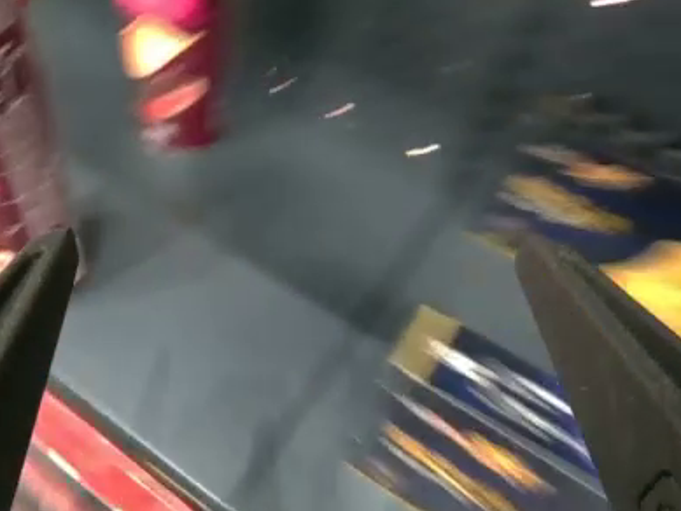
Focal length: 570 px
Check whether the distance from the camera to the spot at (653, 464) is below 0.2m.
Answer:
yes
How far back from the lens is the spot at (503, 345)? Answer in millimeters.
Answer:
369mm
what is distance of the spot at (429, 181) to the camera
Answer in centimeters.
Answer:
44.2cm
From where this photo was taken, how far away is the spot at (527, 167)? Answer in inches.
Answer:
17.5in
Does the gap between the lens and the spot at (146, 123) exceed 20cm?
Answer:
yes
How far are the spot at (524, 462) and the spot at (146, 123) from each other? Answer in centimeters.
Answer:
34.4cm
